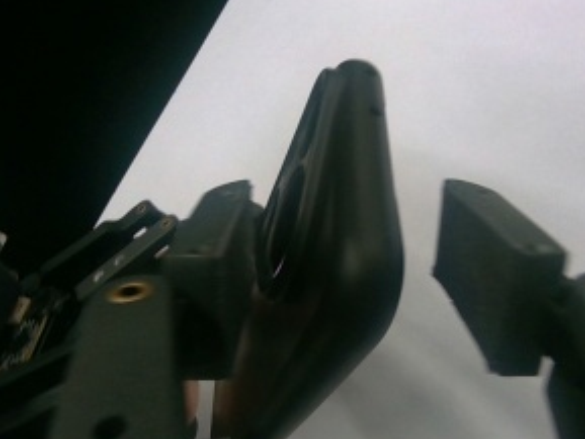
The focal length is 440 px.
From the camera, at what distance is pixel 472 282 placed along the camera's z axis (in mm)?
87

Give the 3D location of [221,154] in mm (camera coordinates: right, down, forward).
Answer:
(-60, -55, 382)

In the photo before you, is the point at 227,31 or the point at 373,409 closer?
the point at 373,409

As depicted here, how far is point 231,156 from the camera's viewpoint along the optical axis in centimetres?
37.0

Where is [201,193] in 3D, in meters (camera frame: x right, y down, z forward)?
(-0.077, -0.022, 0.380)

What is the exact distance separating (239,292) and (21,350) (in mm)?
116

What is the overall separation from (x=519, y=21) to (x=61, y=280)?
26.0cm

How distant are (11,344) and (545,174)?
231 millimetres

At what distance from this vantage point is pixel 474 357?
0.628 ft

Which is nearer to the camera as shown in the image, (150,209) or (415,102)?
(150,209)

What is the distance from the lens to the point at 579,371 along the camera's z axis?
61 mm

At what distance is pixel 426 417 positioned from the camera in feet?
0.643

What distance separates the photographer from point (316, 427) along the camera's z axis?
0.231 meters

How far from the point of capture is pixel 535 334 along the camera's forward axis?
74 millimetres

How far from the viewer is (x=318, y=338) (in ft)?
0.265

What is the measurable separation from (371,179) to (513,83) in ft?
0.613

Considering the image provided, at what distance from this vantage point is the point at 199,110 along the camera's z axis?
0.436 metres

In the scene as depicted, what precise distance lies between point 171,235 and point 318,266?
112 millimetres

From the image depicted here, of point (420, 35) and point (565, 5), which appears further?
point (420, 35)

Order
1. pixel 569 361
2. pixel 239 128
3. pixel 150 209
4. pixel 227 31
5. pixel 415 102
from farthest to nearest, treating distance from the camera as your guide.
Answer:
pixel 227 31 > pixel 239 128 > pixel 415 102 > pixel 150 209 > pixel 569 361

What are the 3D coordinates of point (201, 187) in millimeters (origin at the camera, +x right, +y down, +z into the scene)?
(-78, -28, 384)

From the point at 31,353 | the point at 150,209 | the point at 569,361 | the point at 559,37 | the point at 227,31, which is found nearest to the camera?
the point at 569,361
